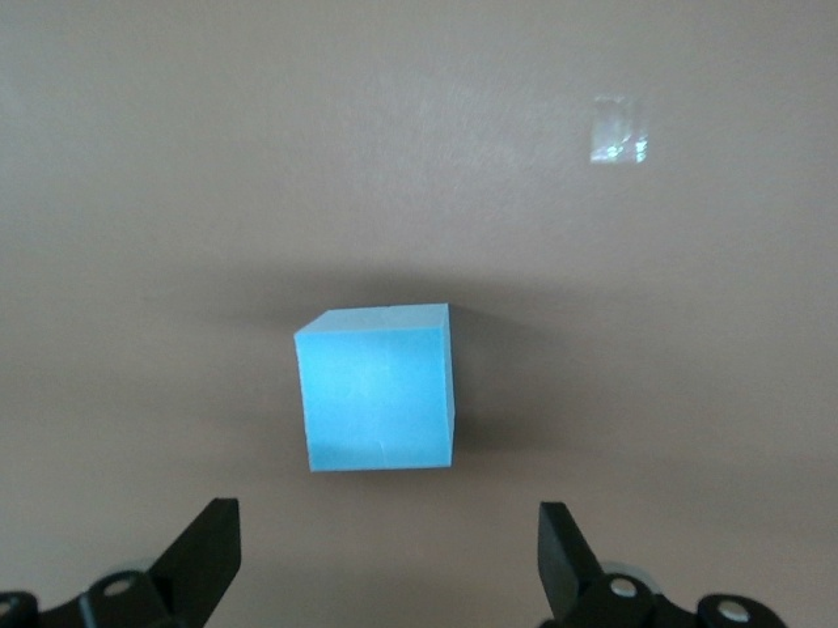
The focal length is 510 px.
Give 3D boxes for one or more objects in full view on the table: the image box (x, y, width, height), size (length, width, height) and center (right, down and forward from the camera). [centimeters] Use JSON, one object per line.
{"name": "blue cube", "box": [295, 304, 159, 167], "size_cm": [6.1, 6.0, 6.5], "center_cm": [-1.5, 2.8, 23.4]}

